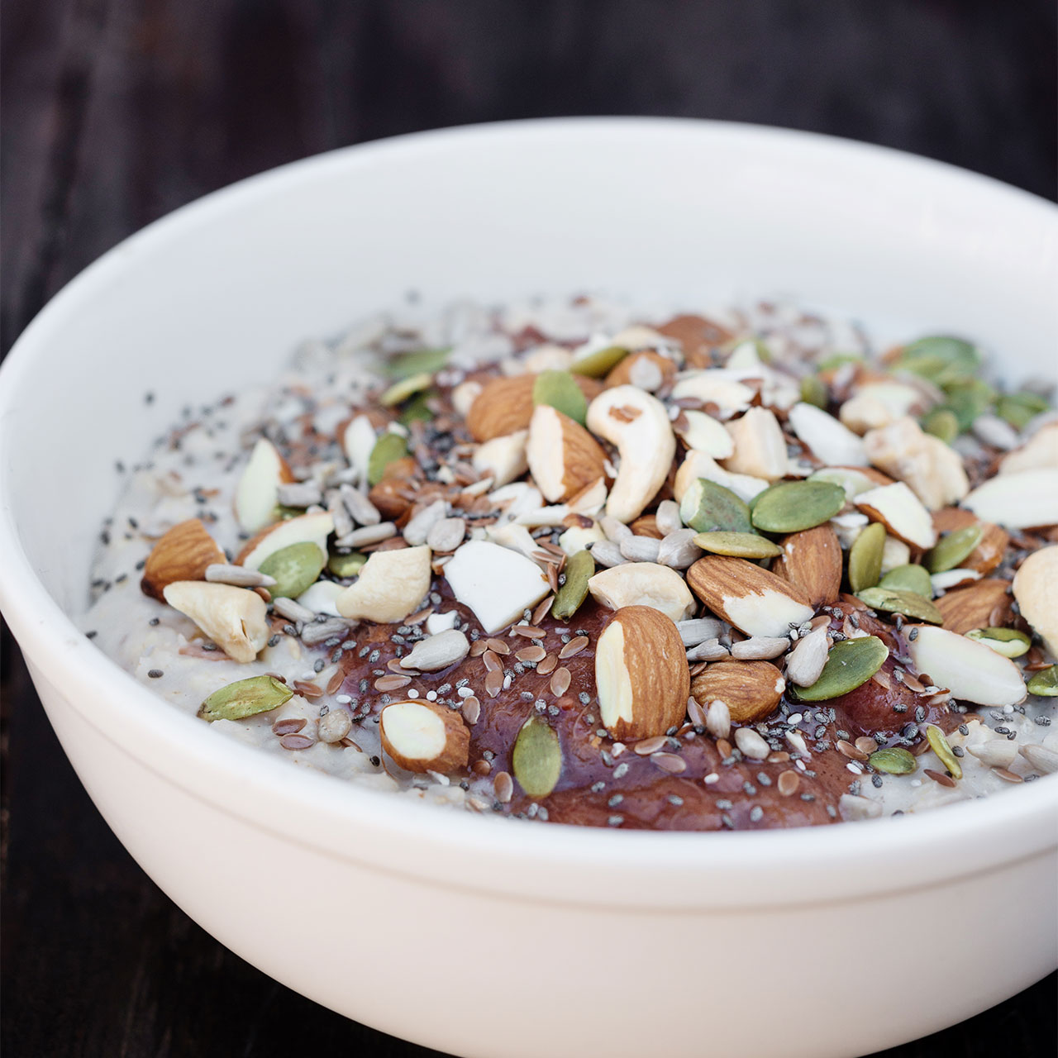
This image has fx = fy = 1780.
(1) Can you estimate how long the pumpkin seed seen at 845,669 is? Answer in cm.
Solution: 1.5 centimeters.
(2) Can you estimate how long the sliced almond seen at 641,674 is? Answer in cm.
Solution: 1.8 centimeters.
(3) Can you estimate how long the cashew half seen at 634,445 is? Answer in cm.
Solution: 2.1 centimeters.
(4) width of the pumpkin seed seen at 845,669? Answer in cm.
Solution: 0.7 centimeters.
(5) Which one is closer to the lens, the cashew half seen at 634,445 or the sliced almond seen at 641,674, in this image?
Solution: The sliced almond.
(6) Any idea how wide the cashew half seen at 634,445 is? Answer in cm.
Solution: 1.4 centimeters.
(7) Would the sliced almond seen at 641,674 go between two walls 3.2 centimeters apart?
Solution: Yes.
(8) Based on this photo, what's the distance between the sliced almond seen at 641,674 and the cashew half seen at 634,445? Answer in cm.
Solution: 5.1 centimeters.
